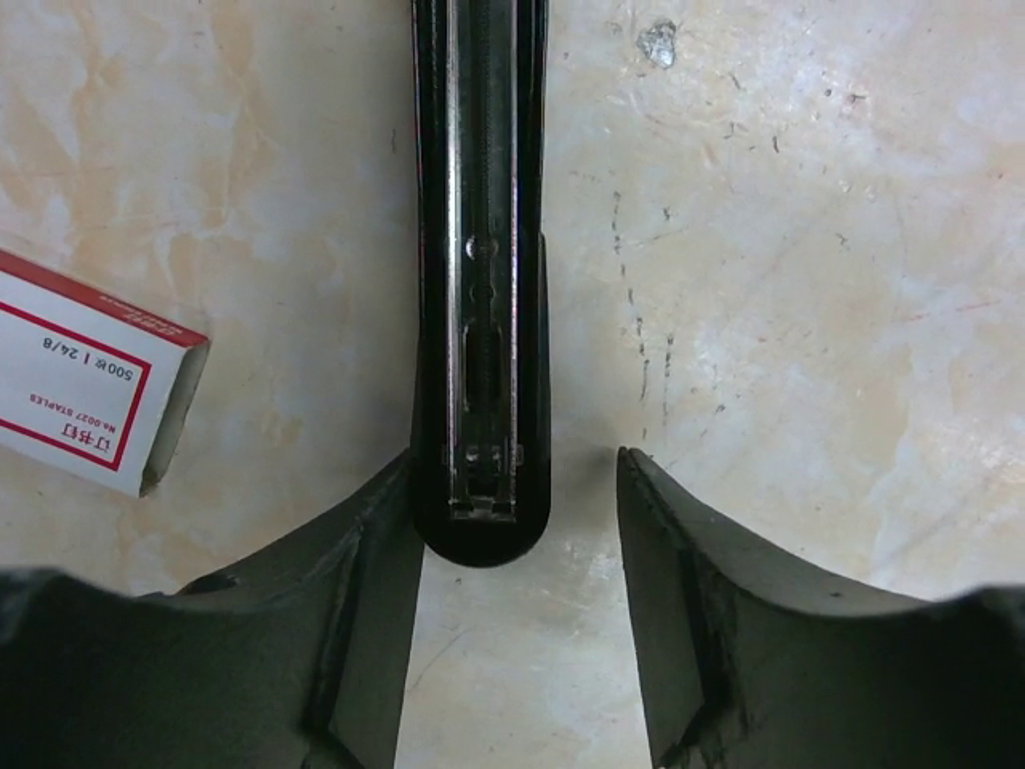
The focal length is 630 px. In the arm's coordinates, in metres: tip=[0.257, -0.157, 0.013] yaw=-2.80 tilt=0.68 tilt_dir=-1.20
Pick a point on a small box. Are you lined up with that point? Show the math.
Small box: at (98, 372)
Spot straight below the gripper: (524, 466)
Error right in the image ≈ -0.091 m
Error up in the image ≈ 0.025 m
Image right, in the arm's axes = (cos(yaw), sin(yaw)) = (cos(-2.80), sin(-2.80)) = (-0.942, -0.335)
Image up, in the arm's axes = (-sin(yaw), cos(yaw)) = (0.335, -0.942)
Move = error right × image right + error up × image up = -0.091 × (-0.942, -0.335) + 0.025 × (0.335, -0.942) = (0.094, 0.007) m
Goal = tip + move = (0.257, -0.157) + (0.094, 0.007) = (0.351, -0.150) m
Length of the move = √(0.094² + 0.007²) = 0.094 m
Lined up (within 0.02 m)? 0.094 ≥ 0.02, so no
